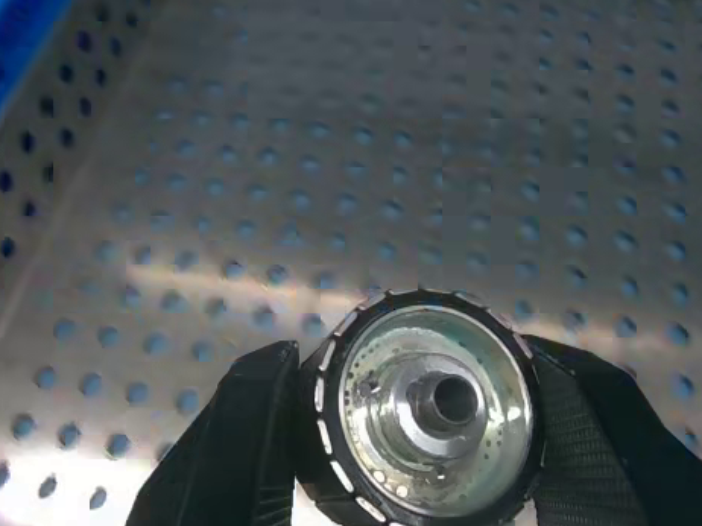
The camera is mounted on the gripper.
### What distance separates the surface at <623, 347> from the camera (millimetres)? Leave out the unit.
197

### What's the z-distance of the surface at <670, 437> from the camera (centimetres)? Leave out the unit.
7

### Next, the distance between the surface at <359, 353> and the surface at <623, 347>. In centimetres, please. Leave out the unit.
14

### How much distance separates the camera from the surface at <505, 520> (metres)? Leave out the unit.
0.08

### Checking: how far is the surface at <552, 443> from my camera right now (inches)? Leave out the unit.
3

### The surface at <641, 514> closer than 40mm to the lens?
No.

